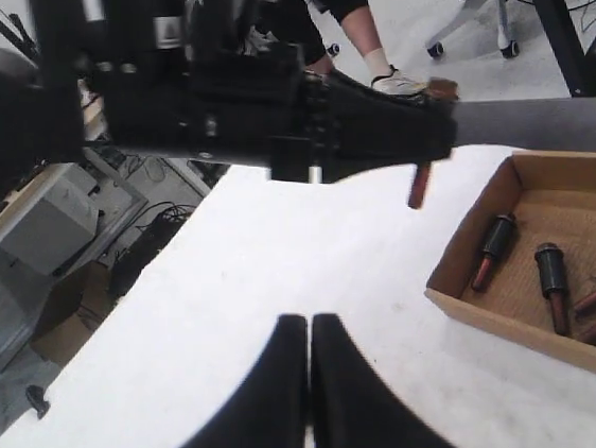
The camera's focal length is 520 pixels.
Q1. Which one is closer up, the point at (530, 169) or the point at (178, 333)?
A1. point at (530, 169)

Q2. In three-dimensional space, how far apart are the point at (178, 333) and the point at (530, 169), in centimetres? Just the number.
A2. 44.7

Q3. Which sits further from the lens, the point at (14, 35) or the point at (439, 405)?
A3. point at (14, 35)

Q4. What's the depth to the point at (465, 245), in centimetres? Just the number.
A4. 43.5

